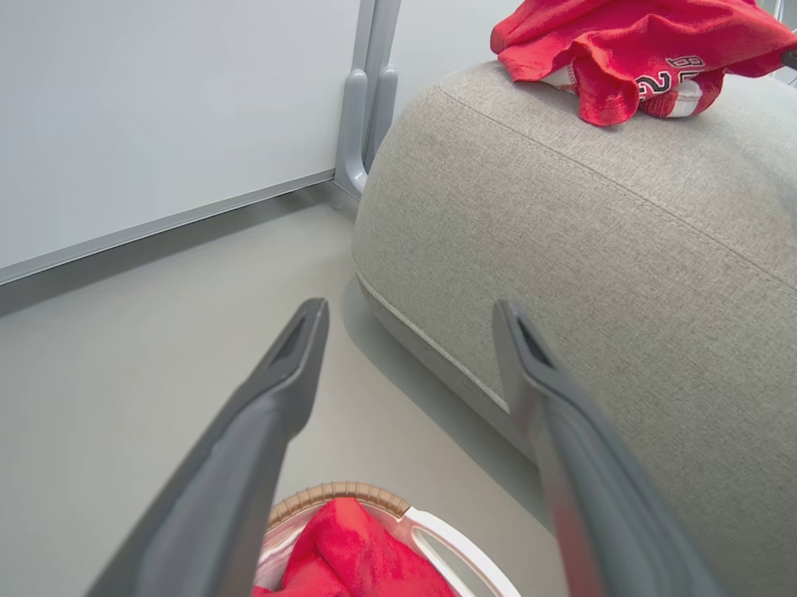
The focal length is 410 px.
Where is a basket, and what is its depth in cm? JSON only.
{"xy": [407, 521], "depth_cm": 26.5}
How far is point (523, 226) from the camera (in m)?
0.310
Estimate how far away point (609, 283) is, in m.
0.282
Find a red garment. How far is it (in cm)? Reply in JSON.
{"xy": [636, 45], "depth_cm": 30.0}
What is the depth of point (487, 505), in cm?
43.1
